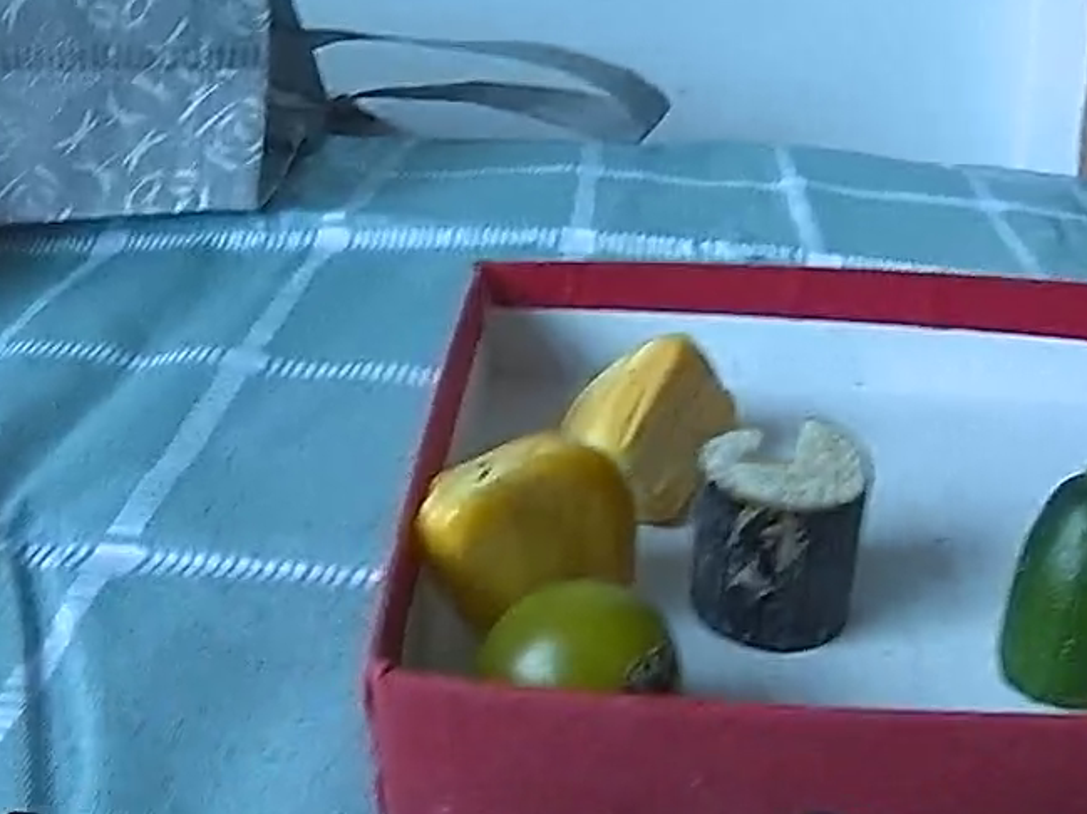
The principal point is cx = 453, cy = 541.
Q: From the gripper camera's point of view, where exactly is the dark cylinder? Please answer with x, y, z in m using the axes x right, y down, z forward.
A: 0.066, 0.001, 0.227
